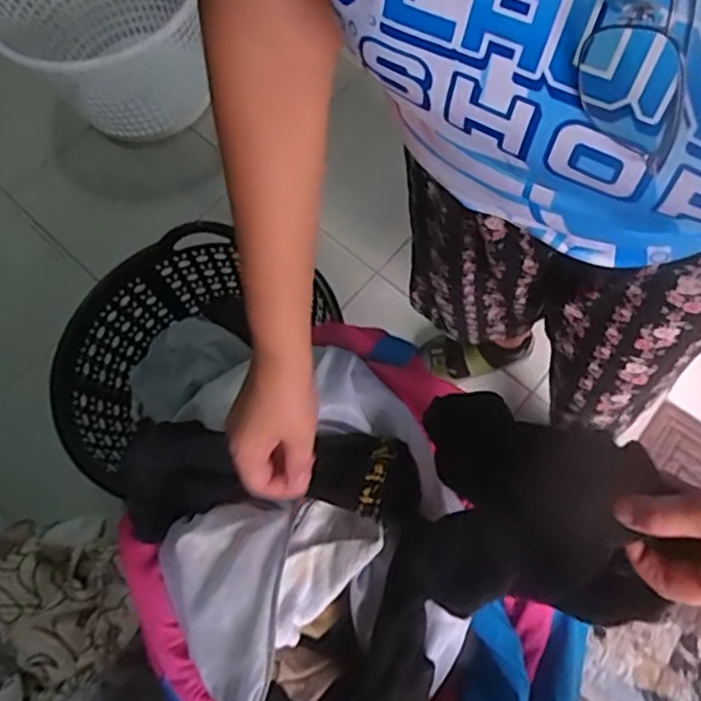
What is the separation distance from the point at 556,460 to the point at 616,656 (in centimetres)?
79.0

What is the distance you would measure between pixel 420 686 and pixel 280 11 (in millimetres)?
506

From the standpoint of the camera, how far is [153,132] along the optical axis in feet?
4.851

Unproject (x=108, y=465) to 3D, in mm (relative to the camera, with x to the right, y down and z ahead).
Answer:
(-371, 168, 1095)

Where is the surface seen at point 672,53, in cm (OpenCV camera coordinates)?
(11.5, -10.6, 21.0)

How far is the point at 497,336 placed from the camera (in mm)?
1042

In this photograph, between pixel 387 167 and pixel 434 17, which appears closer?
pixel 434 17

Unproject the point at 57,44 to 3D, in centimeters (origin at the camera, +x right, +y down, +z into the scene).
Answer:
(-67.4, -71.7, 148.9)

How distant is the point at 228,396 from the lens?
656 millimetres

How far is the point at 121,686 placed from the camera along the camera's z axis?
761mm

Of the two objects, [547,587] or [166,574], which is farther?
[166,574]

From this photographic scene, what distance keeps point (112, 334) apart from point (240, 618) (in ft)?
2.423

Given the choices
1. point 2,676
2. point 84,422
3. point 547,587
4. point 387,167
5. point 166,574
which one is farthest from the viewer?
point 387,167

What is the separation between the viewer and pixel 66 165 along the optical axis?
165.8 centimetres

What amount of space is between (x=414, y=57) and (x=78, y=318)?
0.972 m

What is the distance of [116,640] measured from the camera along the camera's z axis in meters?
0.721

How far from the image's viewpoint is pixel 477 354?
1.203m

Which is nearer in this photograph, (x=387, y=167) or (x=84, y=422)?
(x=84, y=422)

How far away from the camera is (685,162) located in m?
0.236

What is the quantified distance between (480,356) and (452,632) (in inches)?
26.81

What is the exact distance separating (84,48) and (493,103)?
1596 millimetres

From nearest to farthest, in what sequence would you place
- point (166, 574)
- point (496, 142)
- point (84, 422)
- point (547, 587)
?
point (496, 142) < point (547, 587) < point (166, 574) < point (84, 422)

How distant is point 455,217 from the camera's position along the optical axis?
61.9 cm
